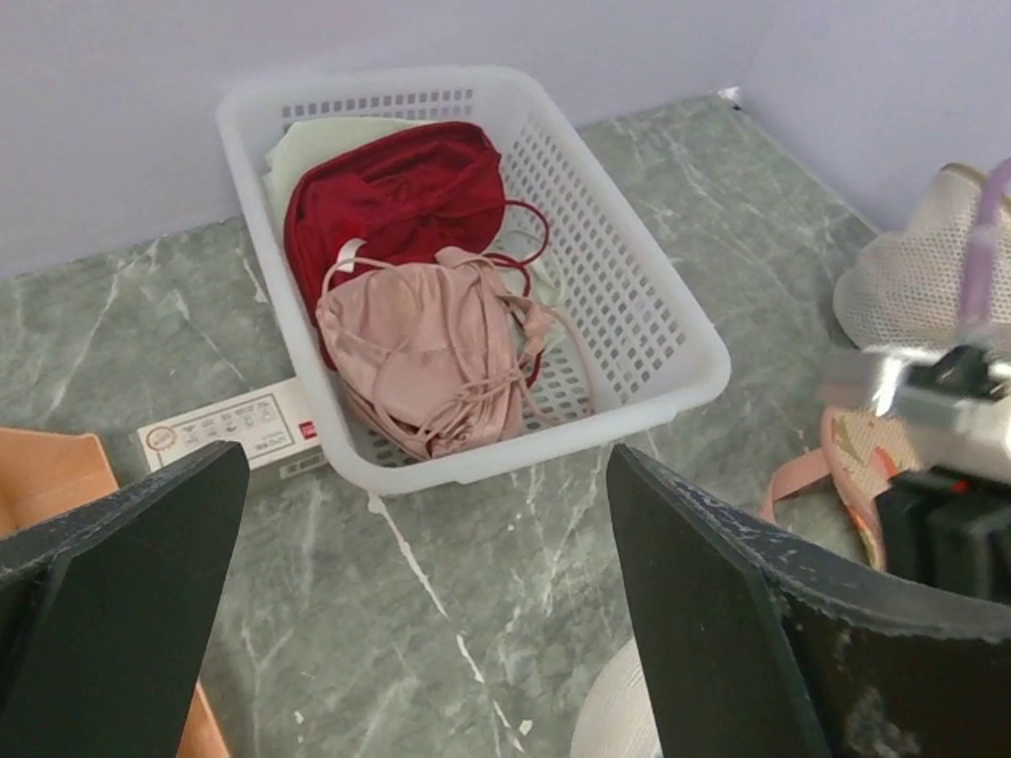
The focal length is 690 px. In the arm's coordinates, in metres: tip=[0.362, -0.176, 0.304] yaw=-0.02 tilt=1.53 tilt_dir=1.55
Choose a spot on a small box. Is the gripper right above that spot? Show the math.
Small box: pixel (263, 418)
Spot straight below the gripper: (371, 721)
Error right in the picture ≈ -0.084 m
Error up in the picture ≈ 0.165 m
Picture right, in the arm's axes = (cos(yaw), sin(yaw)) = (cos(-0.02), sin(-0.02)) = (1.000, -0.020)
Picture up, in the arm's axes = (-sin(yaw), cos(yaw)) = (0.020, 1.000)
Move = error right × picture right + error up × picture up = -0.084 × (1.000, -0.020) + 0.165 × (0.020, 1.000) = (-0.081, 0.167) m
New position = tip + move = (0.362, -0.176) + (-0.081, 0.167) = (0.281, -0.009) m
Length of the move = √((-0.081)² + 0.167²) = 0.186 m
Lined up (within 0.02 m)? 0.186 ≥ 0.02, so no
